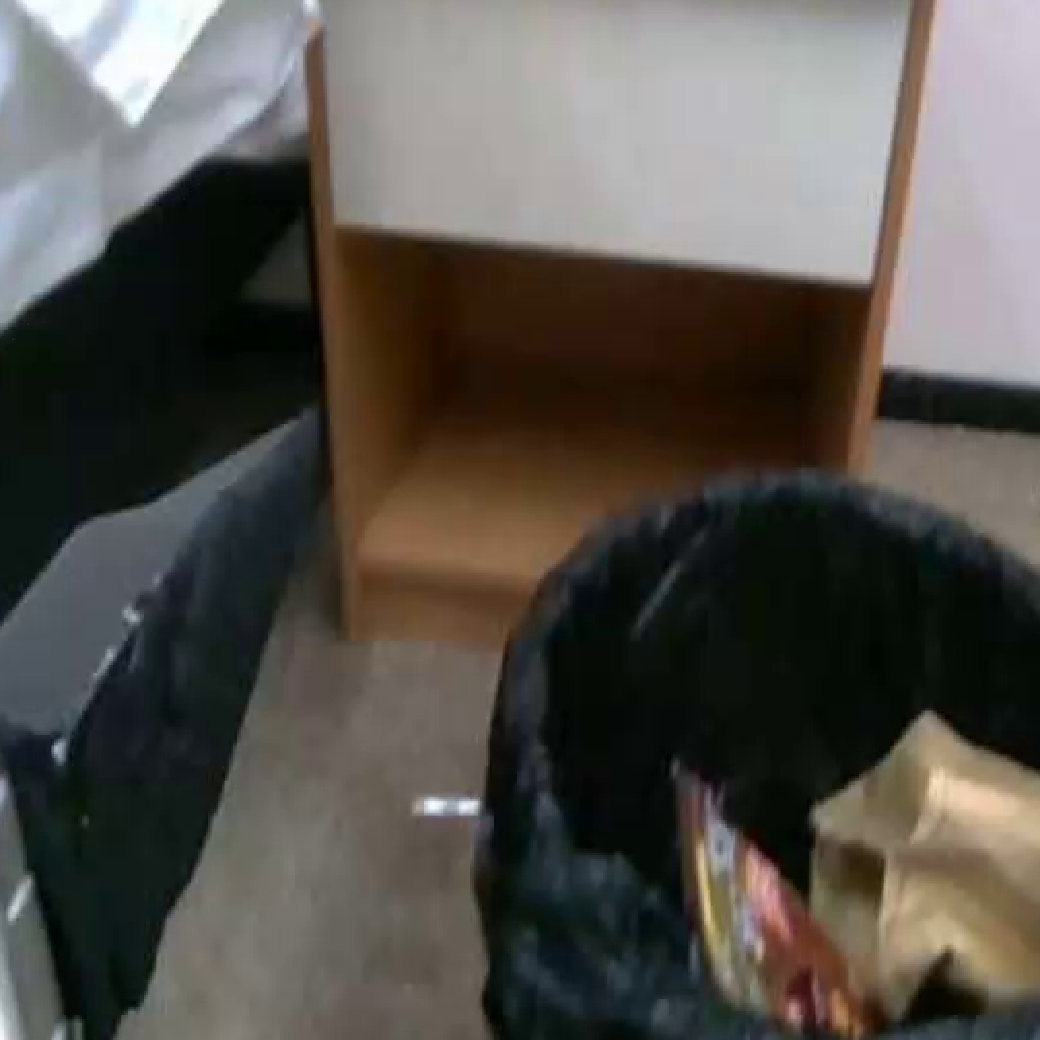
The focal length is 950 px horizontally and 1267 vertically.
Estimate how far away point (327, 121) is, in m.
0.623
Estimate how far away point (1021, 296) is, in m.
1.026
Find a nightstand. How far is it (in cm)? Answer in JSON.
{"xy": [613, 127], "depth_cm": 59.7}
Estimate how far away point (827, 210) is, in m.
0.607
